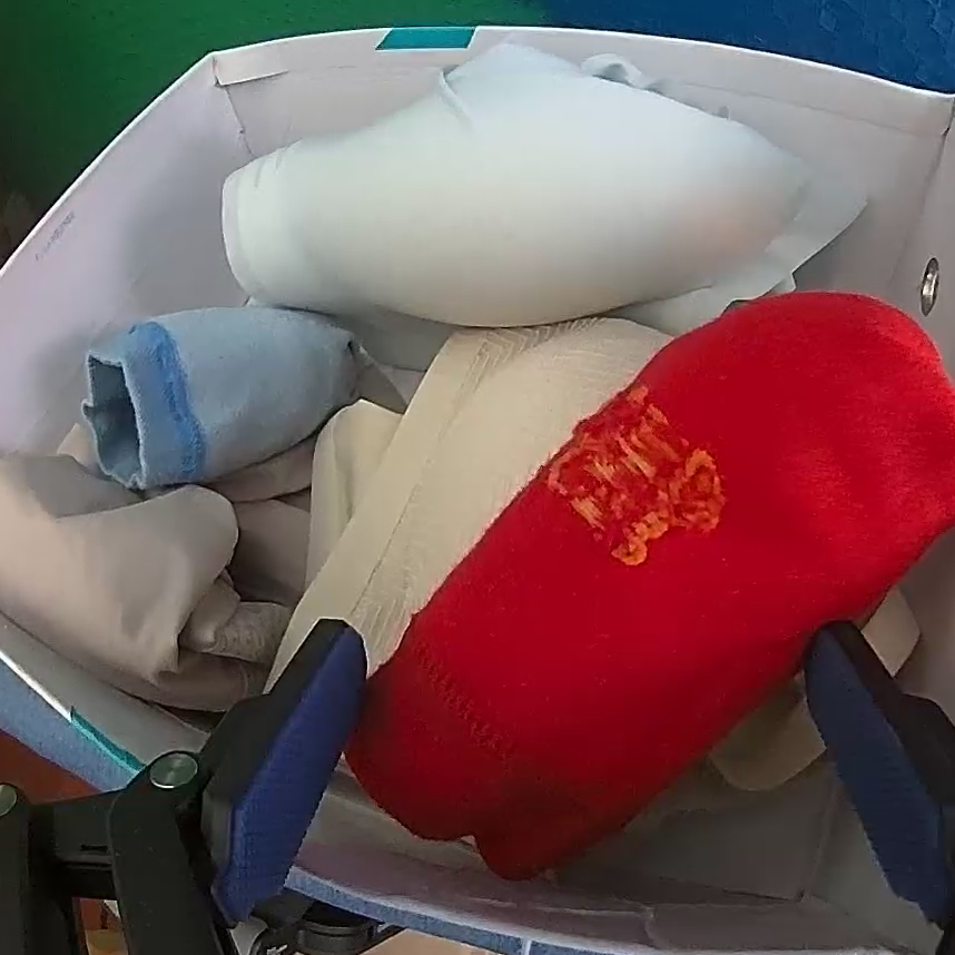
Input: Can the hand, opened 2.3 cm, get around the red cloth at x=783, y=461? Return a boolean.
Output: false
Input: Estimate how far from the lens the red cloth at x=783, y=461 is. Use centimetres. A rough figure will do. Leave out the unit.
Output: 10
